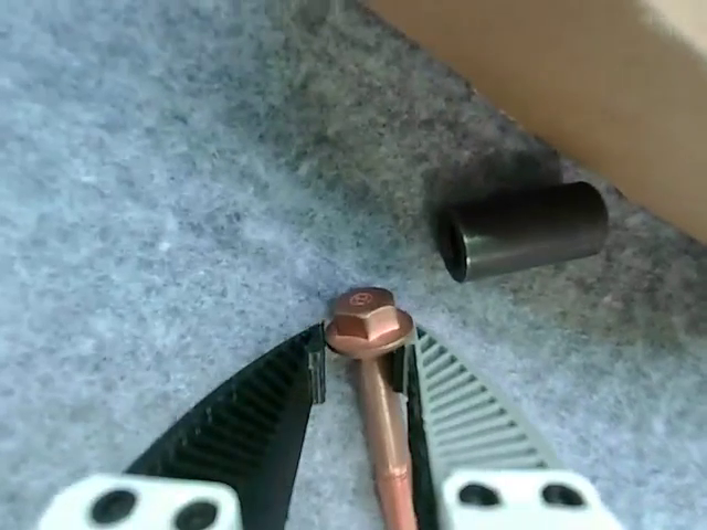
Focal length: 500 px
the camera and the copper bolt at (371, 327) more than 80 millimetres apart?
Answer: yes
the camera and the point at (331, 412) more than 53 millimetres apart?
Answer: yes
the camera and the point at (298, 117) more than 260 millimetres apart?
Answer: no
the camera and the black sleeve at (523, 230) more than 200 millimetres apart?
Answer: no
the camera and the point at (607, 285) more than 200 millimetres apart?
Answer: no
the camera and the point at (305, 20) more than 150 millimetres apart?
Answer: no
